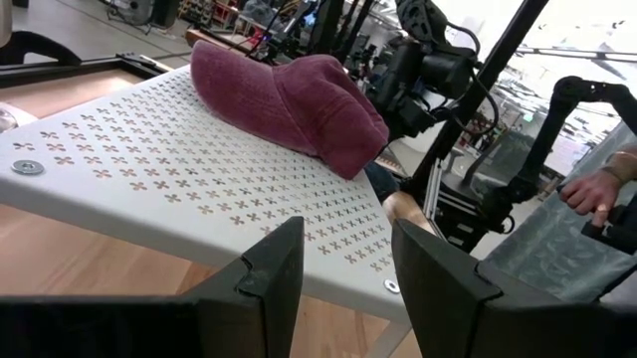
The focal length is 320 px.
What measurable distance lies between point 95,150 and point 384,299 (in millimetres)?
166

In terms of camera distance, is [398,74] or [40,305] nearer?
[40,305]

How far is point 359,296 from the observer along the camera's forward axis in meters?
0.164

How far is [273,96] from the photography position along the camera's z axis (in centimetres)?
28.8

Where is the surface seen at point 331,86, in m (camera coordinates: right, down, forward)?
(0.010, -0.088, 0.293)

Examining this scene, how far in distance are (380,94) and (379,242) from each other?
37.7 cm

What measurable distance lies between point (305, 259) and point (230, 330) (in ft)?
0.405

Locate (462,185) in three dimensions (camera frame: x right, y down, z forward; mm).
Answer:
(425, 9, 969)

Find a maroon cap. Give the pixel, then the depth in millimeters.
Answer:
(289, 99), 290 millimeters

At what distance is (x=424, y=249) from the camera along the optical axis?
0.267 ft

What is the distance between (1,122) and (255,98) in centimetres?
23.3

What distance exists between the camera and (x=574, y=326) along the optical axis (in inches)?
1.56

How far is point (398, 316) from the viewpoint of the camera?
0.170 metres

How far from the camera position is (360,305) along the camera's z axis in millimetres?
166

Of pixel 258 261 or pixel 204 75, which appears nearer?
pixel 258 261

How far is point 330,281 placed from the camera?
15.9cm

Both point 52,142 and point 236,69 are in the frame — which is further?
point 236,69

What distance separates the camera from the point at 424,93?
544mm
